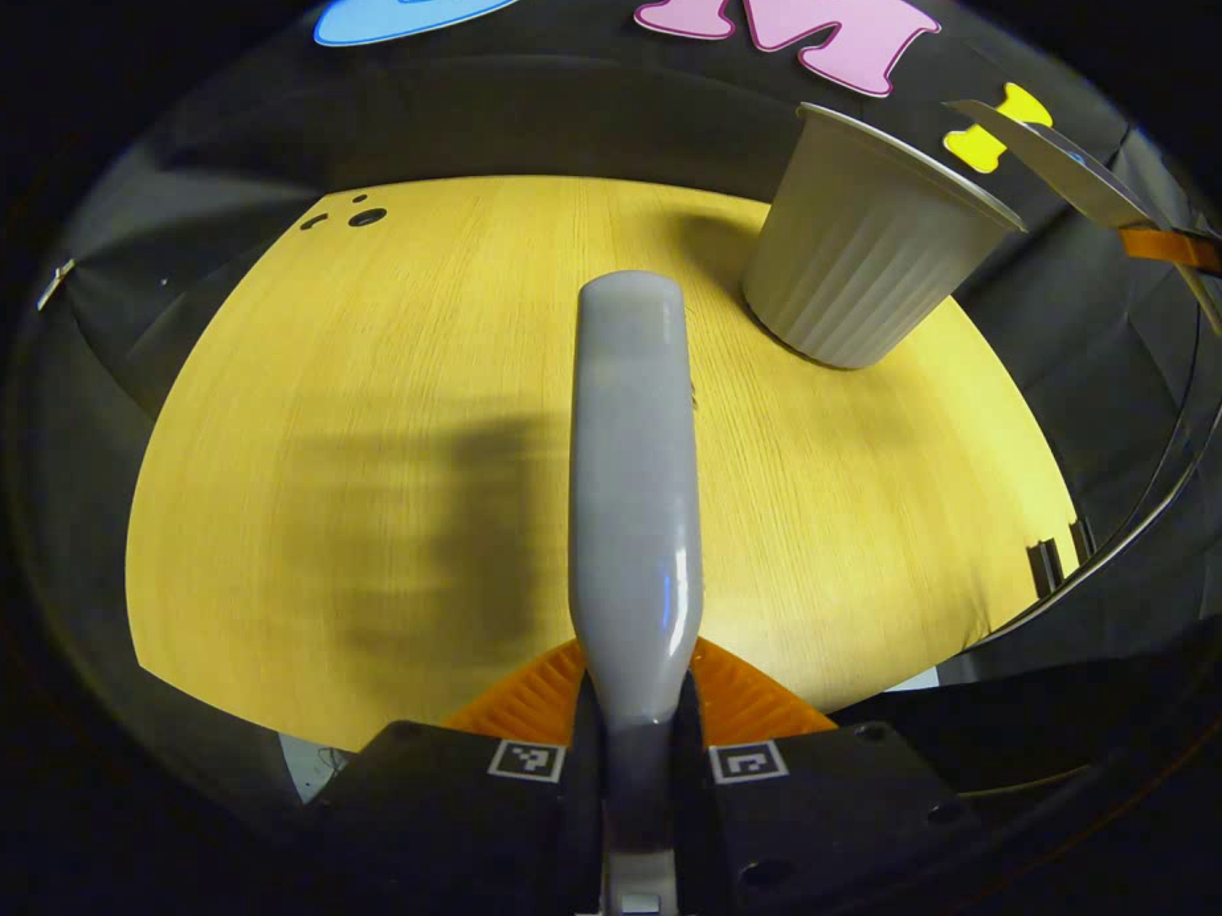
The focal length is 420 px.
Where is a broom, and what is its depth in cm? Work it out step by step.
Location: (634, 493)
Edge pixels: (569, 593), (702, 593)
Size in pixels = 702 - 569 = 133 px
Physical size ≈ 3.4 cm
Distance = focal length × physical size / size in pixels = 420 × 3.4 / 133 = 10.7 cm
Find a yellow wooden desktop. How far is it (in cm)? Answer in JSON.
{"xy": [325, 413], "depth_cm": 24.4}
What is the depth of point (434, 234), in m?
0.355
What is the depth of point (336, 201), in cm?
37.9
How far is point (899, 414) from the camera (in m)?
0.349
